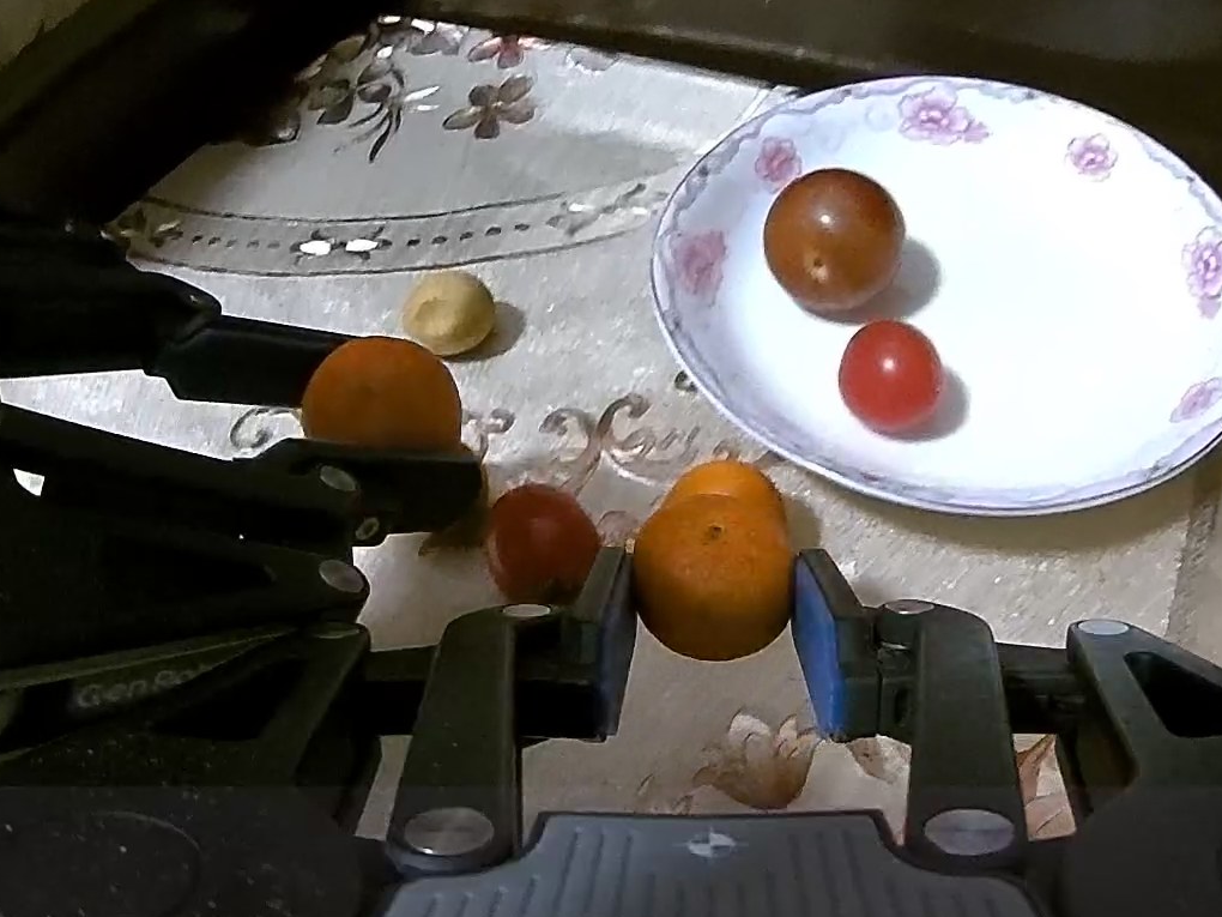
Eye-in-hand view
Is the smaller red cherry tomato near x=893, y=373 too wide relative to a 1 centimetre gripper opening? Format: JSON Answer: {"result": true}
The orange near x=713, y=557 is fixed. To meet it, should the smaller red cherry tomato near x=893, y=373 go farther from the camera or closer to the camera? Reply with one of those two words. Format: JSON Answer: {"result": "closer"}
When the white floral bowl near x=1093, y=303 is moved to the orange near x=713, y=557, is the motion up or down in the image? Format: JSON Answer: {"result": "down"}
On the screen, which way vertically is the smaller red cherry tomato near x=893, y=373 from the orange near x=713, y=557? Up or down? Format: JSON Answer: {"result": "up"}
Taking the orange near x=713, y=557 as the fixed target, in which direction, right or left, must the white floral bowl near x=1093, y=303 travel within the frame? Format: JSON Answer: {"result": "left"}
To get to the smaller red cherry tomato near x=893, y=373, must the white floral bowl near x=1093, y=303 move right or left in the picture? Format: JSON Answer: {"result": "left"}
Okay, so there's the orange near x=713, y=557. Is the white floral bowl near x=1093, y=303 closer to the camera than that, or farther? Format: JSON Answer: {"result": "farther"}
